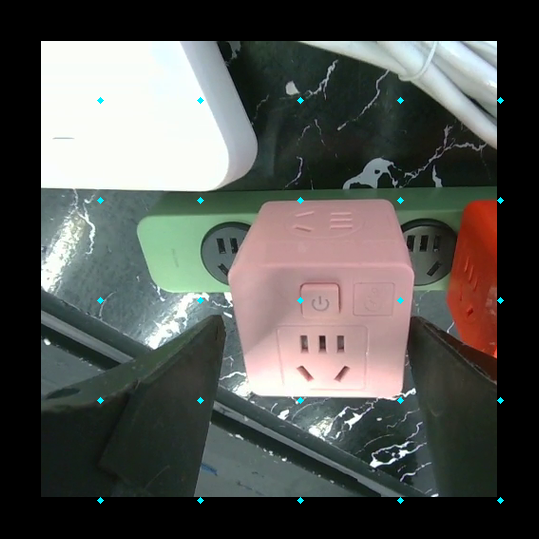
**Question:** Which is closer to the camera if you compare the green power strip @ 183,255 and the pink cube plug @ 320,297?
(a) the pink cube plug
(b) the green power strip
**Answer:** a

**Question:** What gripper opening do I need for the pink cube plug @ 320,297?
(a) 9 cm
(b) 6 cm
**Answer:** b

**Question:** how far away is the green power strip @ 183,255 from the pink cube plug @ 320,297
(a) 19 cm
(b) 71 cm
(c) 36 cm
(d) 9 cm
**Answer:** d

